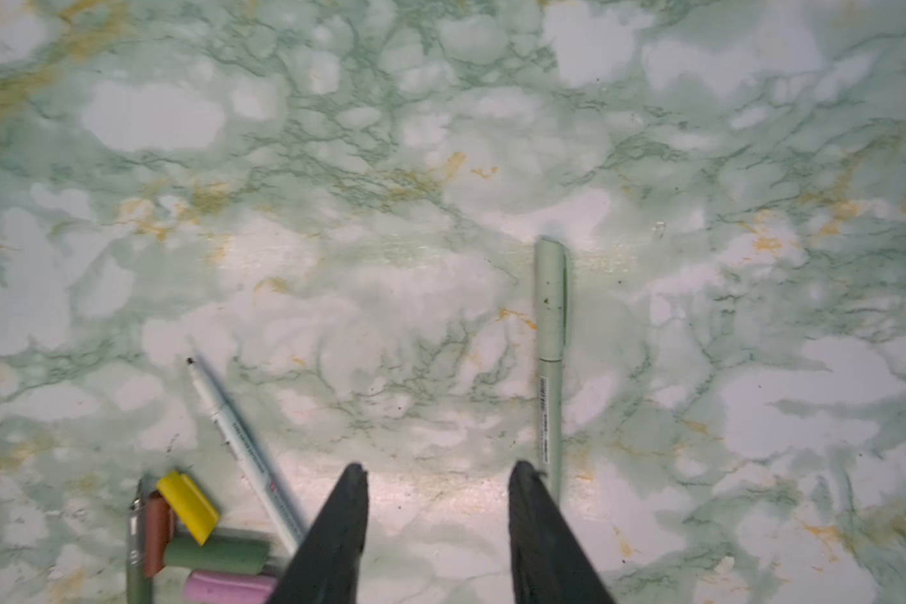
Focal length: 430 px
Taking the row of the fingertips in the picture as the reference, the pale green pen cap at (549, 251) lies above it.
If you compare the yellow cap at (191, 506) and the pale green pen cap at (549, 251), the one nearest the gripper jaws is the pale green pen cap.
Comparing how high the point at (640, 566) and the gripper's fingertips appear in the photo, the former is lower.
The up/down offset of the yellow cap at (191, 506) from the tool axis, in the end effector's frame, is 15 centimeters down.
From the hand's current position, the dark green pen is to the left.
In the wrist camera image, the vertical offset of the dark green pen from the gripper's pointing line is 19 centimeters down.
